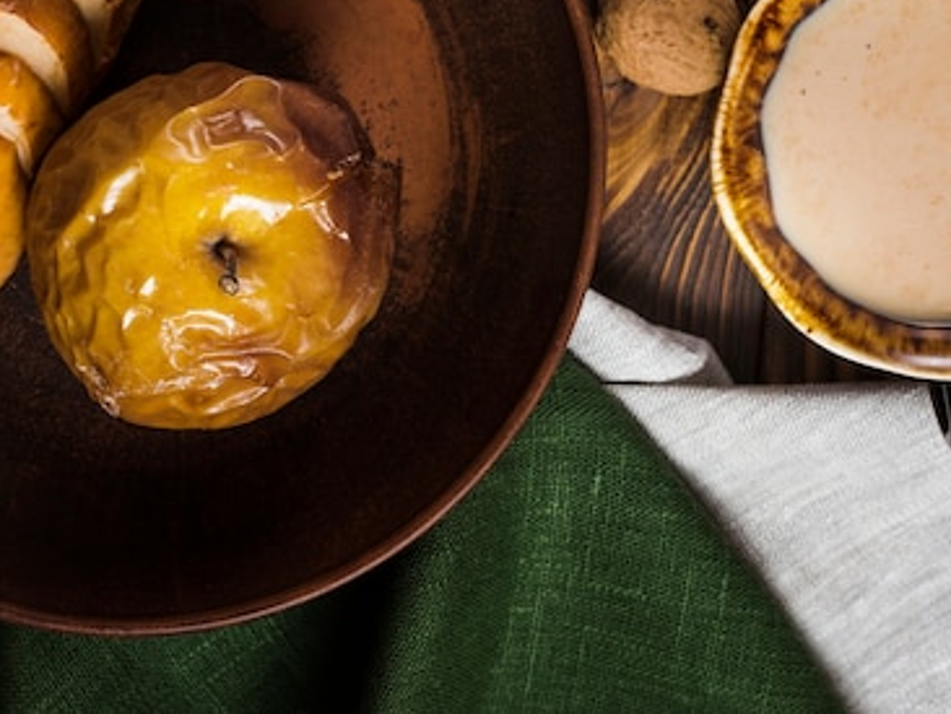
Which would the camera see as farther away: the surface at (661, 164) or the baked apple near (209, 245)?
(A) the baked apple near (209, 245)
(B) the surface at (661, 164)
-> B
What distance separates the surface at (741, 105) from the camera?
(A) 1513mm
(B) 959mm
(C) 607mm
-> C
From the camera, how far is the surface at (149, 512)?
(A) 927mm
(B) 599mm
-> B
